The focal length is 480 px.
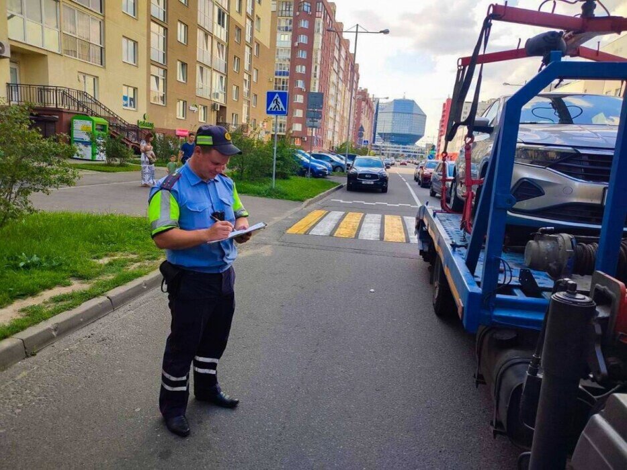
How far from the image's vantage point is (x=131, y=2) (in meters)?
29.7

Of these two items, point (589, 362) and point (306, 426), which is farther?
point (306, 426)

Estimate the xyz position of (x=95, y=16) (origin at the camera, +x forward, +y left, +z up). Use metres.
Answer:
(26.44, 12.02, 12.04)

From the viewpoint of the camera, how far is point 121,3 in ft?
93.3

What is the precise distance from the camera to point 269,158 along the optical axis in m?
19.2

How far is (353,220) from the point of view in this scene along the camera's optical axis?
43.1ft

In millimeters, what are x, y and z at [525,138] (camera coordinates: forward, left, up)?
(4623, -2041, 927)

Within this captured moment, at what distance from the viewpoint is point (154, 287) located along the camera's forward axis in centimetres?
615

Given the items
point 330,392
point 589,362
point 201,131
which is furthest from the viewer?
point 330,392

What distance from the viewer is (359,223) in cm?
1271

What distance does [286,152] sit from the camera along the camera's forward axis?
2111 cm

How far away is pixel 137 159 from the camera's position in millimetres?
25993

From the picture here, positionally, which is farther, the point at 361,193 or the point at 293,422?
the point at 361,193

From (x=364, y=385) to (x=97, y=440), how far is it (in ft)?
6.46

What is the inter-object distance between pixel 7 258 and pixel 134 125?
26.0 m

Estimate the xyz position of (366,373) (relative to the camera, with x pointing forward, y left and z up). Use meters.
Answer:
(4.08, -0.45, -1.18)

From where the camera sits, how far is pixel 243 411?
11.2ft

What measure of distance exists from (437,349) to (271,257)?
4.14 meters

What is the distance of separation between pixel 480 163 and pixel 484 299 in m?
3.14

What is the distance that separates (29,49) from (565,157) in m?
25.3

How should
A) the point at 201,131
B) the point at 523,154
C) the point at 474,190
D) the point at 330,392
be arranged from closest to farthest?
the point at 201,131 < the point at 330,392 < the point at 523,154 < the point at 474,190

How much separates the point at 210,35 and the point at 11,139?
127 feet

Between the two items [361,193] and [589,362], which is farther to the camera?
[361,193]
